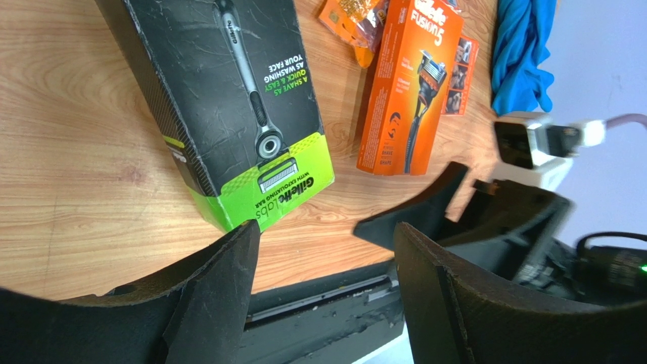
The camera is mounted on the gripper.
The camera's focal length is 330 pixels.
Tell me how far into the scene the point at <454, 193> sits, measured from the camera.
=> 296 mm
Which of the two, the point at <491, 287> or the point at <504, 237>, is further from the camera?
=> the point at <504, 237>
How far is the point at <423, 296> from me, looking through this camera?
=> 101 mm
